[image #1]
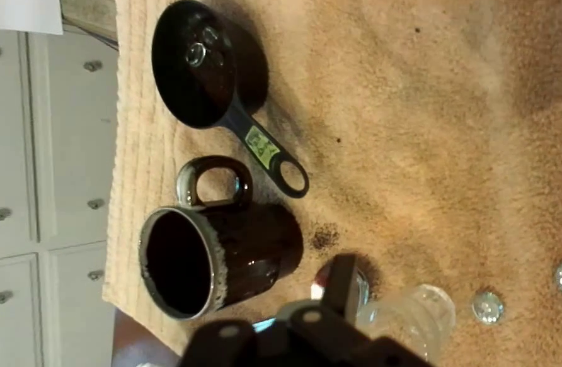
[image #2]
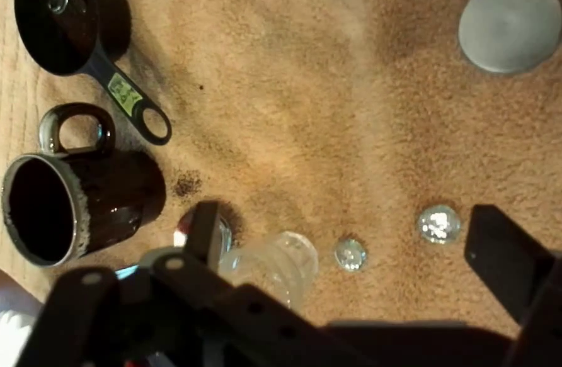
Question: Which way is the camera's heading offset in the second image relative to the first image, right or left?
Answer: right

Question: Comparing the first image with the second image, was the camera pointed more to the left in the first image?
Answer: yes

